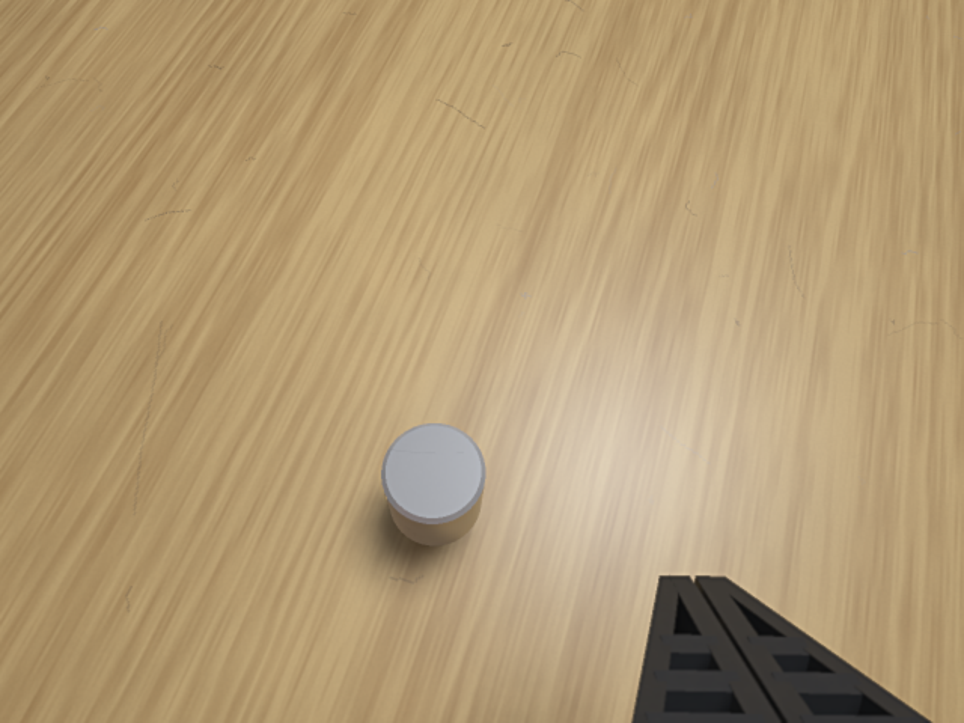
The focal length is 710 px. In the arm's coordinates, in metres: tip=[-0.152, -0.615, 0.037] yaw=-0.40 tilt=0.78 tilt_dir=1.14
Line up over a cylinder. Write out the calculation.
Cylinder: pixel (434, 482)
Spot straight below the gripper: (604, 640)
Gap right in the picture: about -0.041 m
Gap up in the picture: about 0.029 m
Picture right, in the arm's axes = (cos(yaw), sin(yaw)) = (cos(-0.40), sin(-0.40)) = (0.921, -0.389)
Picture up, in the arm's axes = (-sin(yaw), cos(yaw)) = (0.389, 0.921)
Move = gap right * picture right + gap up * picture up = -0.041 * (0.921, -0.389) + 0.029 * (0.389, 0.921) = (-0.026, 0.043) m
Goal = tip + move = (-0.152, -0.615) + (-0.026, 0.043) = (-0.178, -0.572) m
Distance to move = sqrt((-0.026)^2 + 0.043^2) = 0.050 m
Lined up before the move (within 0.02 m)? 0.050 >= 0.02, so no
